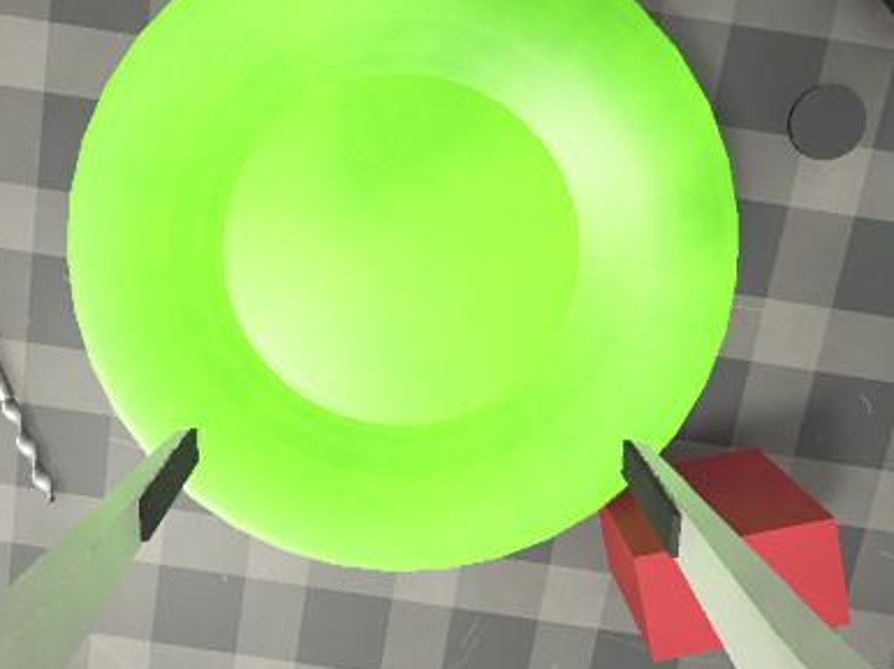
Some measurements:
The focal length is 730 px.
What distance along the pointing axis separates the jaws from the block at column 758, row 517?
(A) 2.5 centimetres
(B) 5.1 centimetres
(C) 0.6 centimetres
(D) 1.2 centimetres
(B) 5.1 centimetres
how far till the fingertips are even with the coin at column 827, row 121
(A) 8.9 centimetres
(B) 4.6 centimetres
(A) 8.9 centimetres
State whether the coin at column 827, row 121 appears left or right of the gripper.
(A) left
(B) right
(B) right
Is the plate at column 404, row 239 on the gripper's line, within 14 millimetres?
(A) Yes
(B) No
(B) No
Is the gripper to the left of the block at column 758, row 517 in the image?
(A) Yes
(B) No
(A) Yes
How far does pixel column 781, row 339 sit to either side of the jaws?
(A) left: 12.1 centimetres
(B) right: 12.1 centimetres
(B) right: 12.1 centimetres
